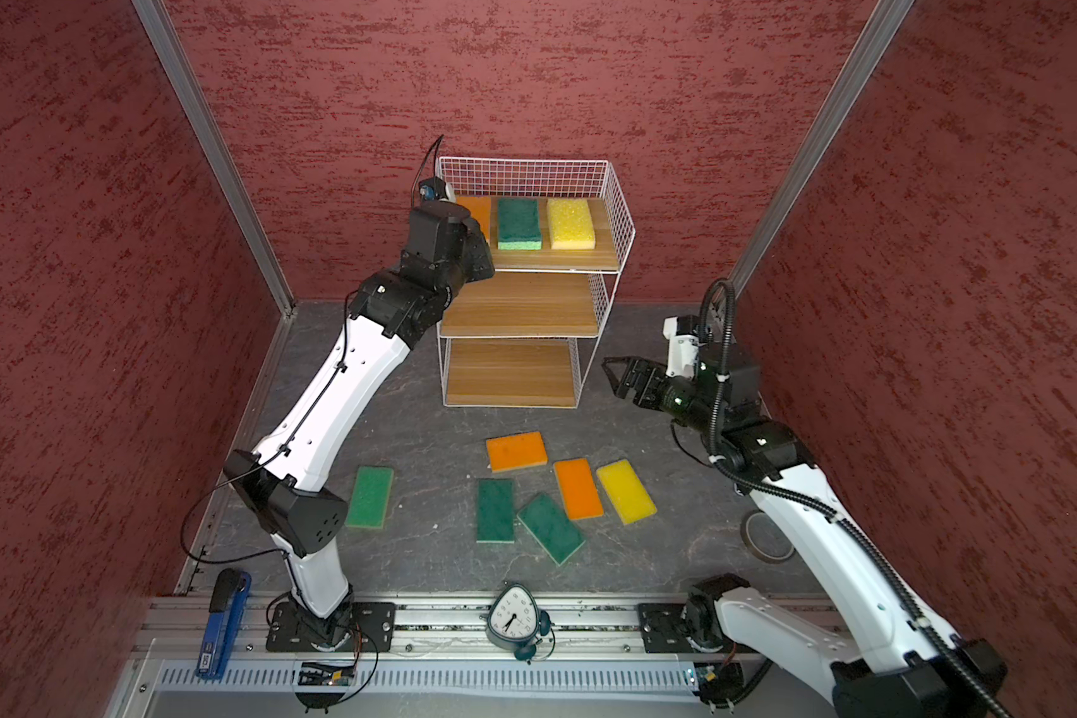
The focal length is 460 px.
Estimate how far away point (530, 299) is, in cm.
88.3
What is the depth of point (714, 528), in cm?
86.9
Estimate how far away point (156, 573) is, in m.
0.796
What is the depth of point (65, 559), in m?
0.620
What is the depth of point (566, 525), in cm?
85.6
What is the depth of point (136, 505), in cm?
73.7
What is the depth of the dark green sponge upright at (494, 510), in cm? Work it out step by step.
Edges: (494, 476), (494, 545)
Real span ≈ 12.5 cm
Apparent span = 545 - 476 = 69 px
Depth = focal length · real span / apparent span = 460 · 12.5 / 69 = 83.3 cm
